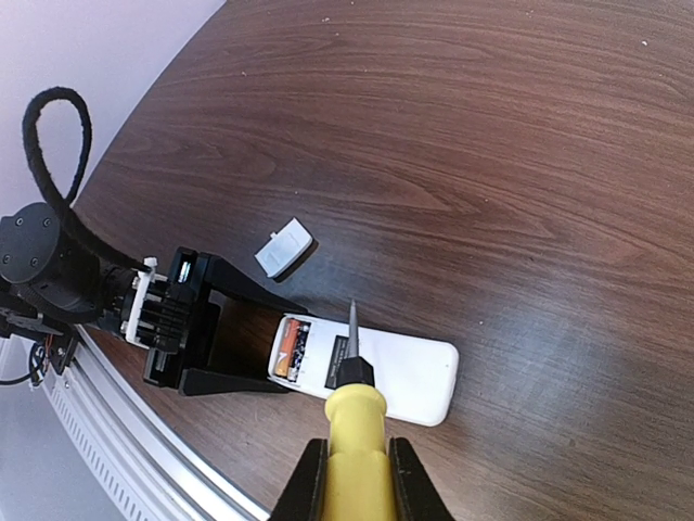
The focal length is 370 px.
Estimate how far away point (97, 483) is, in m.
0.287
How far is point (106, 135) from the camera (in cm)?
56.2
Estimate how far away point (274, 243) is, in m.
0.315
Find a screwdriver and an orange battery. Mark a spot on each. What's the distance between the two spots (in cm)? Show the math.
Screwdriver: pixel (360, 494), depth ≈ 6.5 cm
Orange battery: pixel (283, 363), depth ≈ 25.1 cm
Difference across the image ≈ 5.6 cm
Depth difference = 25.1 - 6.5 = 18.6 cm
Straight-line distance = √(difference across the image² + depth difference²) = √(5.6² + 18.6²) = 19.4 cm
